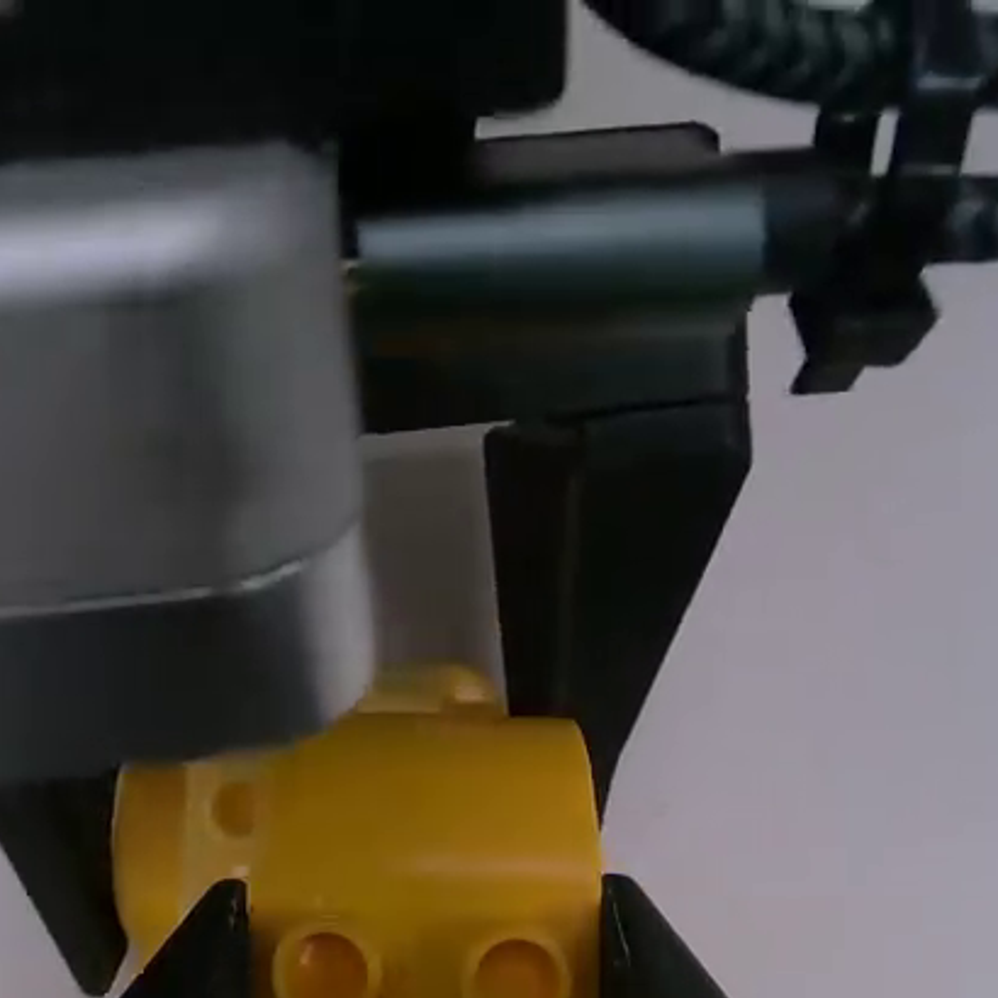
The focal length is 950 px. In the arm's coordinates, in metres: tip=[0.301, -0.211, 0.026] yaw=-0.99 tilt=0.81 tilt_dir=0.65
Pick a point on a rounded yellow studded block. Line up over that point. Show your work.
Rounded yellow studded block: at (427, 804)
Going straight down, the gripper lands at: (403, 938)
Error right in the image ≈ 0.002 m
Error up in the image ≈ 0.012 m
Image right, in the arm's axes = (cos(yaw), sin(yaw)) = (cos(-0.99), sin(-0.99)) = (0.549, -0.836)
Image up, in the arm's axes = (-sin(yaw), cos(yaw)) = (0.836, 0.549)
Move = error right * image right + error up * image up = 0.002 * (0.549, -0.836) + 0.012 * (0.836, 0.549) = (0.011, 0.005) m
New position = tip + move = (0.301, -0.211) + (0.011, 0.005) = (0.312, -0.206) m
Length of the move = sqrt(0.011^2 + 0.005^2) = 0.012 m
Lined up before the move (within 0.02 m)? 0.012 < 0.02, so yes
